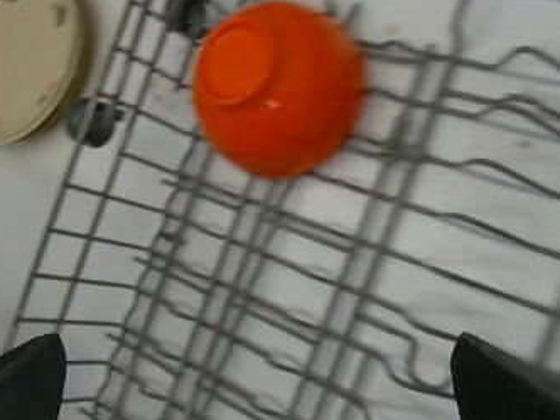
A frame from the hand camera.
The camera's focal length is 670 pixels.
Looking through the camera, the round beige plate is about 55 centimetres away.
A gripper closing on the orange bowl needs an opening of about 10 centimetres.
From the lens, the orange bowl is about 37 centimetres away.
